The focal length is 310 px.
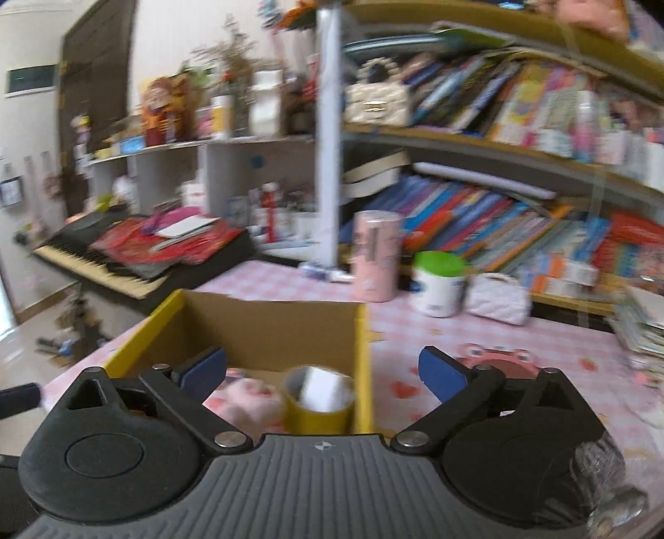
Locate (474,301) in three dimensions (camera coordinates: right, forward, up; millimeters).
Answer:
(283, 518, -49)

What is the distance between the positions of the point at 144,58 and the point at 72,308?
1.237m

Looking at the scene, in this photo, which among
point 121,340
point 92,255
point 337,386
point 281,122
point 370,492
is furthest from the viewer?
point 92,255

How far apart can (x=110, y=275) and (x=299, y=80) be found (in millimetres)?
703

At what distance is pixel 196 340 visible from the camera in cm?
39.5

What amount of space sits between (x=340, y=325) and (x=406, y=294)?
0.301m

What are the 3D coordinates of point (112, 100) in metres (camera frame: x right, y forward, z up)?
(-1.140, 1.204, 0.956)

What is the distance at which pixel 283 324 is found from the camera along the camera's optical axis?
36.9 centimetres

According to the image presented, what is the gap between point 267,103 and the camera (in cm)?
55.6

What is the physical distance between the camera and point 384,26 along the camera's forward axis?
553 millimetres

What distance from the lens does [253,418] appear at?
240 millimetres

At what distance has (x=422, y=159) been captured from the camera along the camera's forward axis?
2.099 feet

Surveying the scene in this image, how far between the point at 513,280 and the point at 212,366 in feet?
2.137

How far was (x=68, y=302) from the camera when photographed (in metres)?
1.877

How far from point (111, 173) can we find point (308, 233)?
1038mm

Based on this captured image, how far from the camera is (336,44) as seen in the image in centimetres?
49.6

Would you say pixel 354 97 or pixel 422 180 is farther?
pixel 422 180

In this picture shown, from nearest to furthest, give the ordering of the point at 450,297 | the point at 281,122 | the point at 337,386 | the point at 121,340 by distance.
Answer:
the point at 337,386 → the point at 121,340 → the point at 450,297 → the point at 281,122

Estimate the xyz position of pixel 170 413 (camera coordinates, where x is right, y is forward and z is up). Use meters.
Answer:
(-0.037, 0.064, -0.034)

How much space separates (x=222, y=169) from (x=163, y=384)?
0.921m

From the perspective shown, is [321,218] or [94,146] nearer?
[321,218]

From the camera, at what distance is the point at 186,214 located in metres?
0.842

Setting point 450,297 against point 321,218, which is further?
point 321,218
